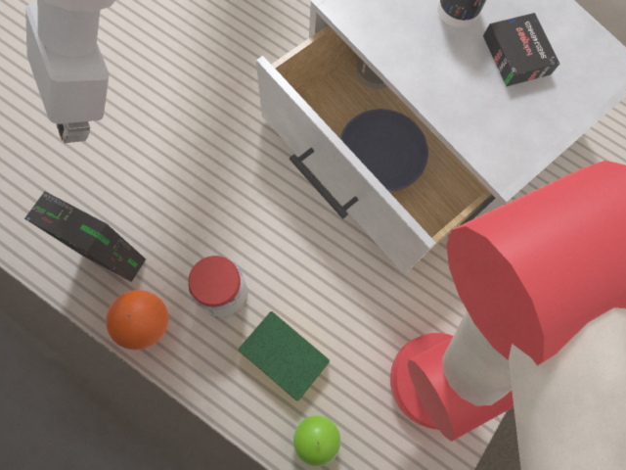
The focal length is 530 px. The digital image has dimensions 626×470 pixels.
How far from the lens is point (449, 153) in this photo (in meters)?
0.849

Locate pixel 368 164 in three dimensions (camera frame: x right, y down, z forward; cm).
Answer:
(8.8, -11.2, 83.4)

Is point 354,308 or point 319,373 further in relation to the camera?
point 354,308

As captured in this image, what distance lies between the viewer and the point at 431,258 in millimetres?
815

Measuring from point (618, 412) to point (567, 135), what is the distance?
0.477m

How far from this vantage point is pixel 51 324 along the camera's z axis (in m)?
1.022

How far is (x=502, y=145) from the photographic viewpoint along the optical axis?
672 mm

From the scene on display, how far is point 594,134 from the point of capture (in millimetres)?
887

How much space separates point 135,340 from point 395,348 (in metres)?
0.363

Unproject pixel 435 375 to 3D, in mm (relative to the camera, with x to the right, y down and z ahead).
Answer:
(133, 152, 569)

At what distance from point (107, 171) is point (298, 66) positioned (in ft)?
1.111

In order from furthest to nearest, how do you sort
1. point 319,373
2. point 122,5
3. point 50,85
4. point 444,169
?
1. point 122,5
2. point 444,169
3. point 319,373
4. point 50,85

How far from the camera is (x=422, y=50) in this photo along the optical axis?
70.7cm

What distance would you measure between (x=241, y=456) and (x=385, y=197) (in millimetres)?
692

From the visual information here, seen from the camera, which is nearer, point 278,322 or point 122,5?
point 278,322

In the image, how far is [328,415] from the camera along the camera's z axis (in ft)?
2.444

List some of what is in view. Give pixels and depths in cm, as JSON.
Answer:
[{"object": "bowl", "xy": [387, 146], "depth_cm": 84.3}, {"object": "sponge", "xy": [284, 355], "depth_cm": 73.3}, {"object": "box", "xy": [520, 49], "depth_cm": 68.2}, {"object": "jar", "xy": [218, 286], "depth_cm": 68.2}]

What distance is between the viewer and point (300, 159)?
2.461ft
